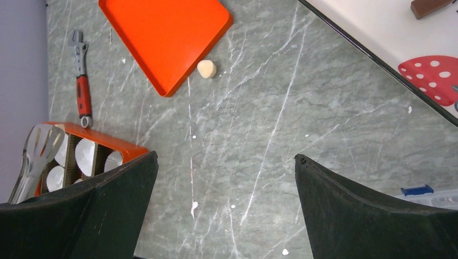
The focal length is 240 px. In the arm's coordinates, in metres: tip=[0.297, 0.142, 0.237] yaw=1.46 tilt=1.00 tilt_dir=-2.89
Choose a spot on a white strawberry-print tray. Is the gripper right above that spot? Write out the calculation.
White strawberry-print tray: at (412, 44)
Where the gripper would land: (302, 146)
Offset right in the picture ≈ 0.135 m
Offset up in the picture ≈ 0.128 m
Picture right, in the arm's axes = (cos(yaw), sin(yaw)) = (cos(1.46), sin(1.46)) = (0.111, 0.994)
Picture up, in the arm's axes = (-sin(yaw), cos(yaw)) = (-0.994, 0.111)
Move = offset right * picture right + offset up * picture up = 0.135 * (0.111, 0.994) + 0.128 * (-0.994, 0.111) = (-0.112, 0.148) m
Target = tip + move = (0.297, 0.142) + (-0.112, 0.148) = (0.185, 0.290) m
Length of the move = sqrt((-0.112)^2 + 0.148^2) = 0.186 m
Lined up (within 0.02 m)? 0.186 >= 0.02, so no
